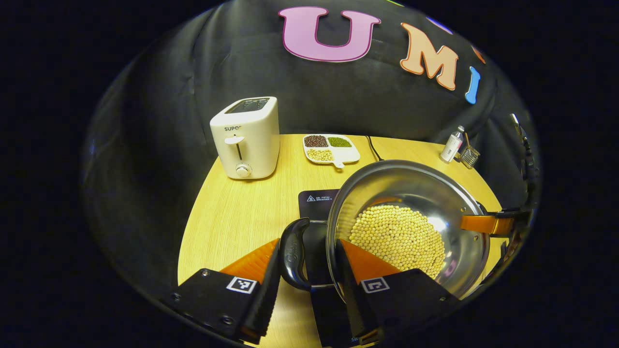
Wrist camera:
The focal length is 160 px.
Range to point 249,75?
35.3cm.
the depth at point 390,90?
40.0cm.
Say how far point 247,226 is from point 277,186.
11.7cm.
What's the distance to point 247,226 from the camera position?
25.3cm.
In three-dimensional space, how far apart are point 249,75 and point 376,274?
56.1cm.
